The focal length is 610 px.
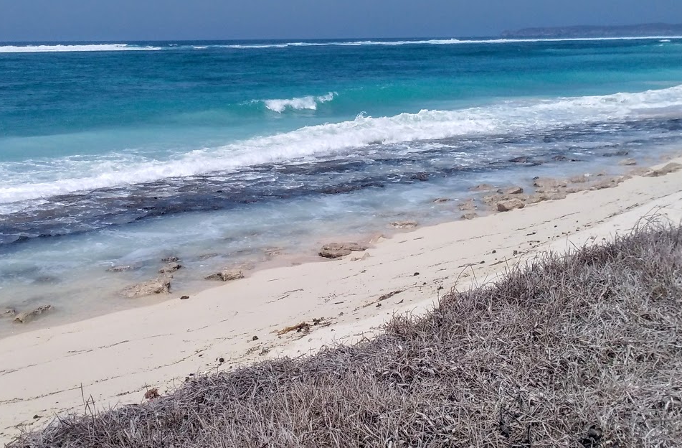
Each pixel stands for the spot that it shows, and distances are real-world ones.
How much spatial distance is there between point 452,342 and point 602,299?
3.11ft

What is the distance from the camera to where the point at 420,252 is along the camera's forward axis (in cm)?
783

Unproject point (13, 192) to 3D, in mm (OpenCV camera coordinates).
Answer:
(-5969, -583, 10846)

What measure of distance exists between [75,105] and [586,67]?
3966cm

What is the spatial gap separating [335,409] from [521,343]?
1056mm

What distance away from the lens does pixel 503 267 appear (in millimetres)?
6214

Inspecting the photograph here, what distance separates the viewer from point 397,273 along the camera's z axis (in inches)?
276

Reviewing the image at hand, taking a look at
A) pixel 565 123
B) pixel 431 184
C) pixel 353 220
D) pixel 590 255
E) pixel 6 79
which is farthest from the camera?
pixel 6 79

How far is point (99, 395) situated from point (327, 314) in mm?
2192

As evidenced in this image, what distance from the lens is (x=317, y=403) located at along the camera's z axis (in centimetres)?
268

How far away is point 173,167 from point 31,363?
812 centimetres

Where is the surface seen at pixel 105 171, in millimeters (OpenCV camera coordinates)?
(-4972, -1118, 12633)

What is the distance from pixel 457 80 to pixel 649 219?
31141mm

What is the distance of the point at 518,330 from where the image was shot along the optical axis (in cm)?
325

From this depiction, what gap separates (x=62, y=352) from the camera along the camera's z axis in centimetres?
554

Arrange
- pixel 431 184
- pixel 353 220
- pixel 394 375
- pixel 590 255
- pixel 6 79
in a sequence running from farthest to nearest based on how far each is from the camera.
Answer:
1. pixel 6 79
2. pixel 431 184
3. pixel 353 220
4. pixel 590 255
5. pixel 394 375

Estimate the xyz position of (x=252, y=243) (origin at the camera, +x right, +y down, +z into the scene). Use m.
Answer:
(-1.24, 0.25, 8.51)

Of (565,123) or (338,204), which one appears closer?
(338,204)

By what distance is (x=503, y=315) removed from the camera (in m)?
3.44

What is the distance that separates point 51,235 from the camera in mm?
8730

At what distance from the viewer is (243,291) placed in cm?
683

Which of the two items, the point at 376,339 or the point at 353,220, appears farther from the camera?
the point at 353,220

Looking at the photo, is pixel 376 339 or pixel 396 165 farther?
pixel 396 165
